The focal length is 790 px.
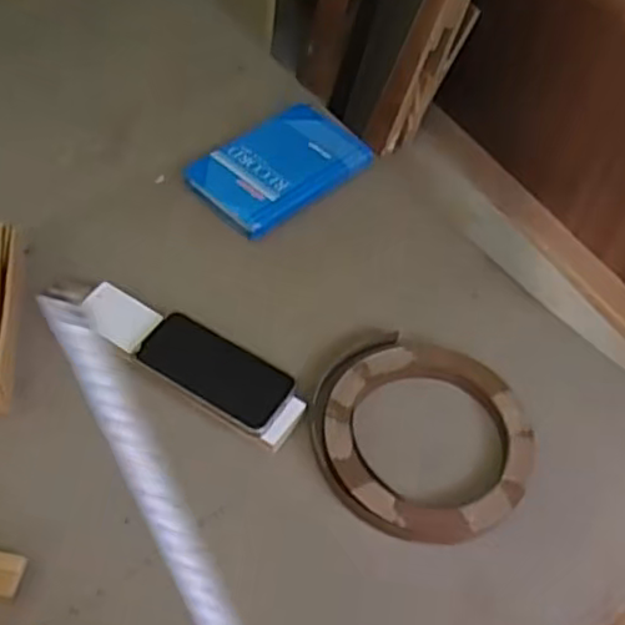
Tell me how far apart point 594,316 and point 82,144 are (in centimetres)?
116.8

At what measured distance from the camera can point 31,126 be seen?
1.059 metres

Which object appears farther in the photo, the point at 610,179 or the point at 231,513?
the point at 610,179

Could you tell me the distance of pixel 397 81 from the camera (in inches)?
71.56

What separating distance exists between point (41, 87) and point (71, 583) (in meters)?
0.698

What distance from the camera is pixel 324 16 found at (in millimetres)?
2000

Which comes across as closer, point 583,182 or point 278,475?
point 278,475

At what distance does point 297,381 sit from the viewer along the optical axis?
820 mm

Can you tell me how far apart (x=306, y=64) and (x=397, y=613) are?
1.628 m

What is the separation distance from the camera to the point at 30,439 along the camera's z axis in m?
0.735

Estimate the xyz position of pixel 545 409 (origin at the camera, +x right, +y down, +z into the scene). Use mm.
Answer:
(241, 101, 816)

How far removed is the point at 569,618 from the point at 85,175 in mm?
769

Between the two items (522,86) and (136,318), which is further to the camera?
(522,86)

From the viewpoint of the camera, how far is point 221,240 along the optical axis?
97.2cm

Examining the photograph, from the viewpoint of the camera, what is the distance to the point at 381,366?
841mm

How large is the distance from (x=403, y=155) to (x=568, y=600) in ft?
4.547

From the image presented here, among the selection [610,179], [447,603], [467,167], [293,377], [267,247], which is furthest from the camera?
[467,167]

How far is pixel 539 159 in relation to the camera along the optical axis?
6.075 ft

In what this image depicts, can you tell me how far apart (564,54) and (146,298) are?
4.176 feet

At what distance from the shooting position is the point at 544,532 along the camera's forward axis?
757mm

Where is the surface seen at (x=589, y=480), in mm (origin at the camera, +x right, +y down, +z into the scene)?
(276, 168, 788)

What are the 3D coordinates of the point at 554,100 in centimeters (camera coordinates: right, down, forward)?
(54.5, -47.7, 179.7)

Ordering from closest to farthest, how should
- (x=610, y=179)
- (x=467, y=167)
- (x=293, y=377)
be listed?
(x=293, y=377)
(x=610, y=179)
(x=467, y=167)
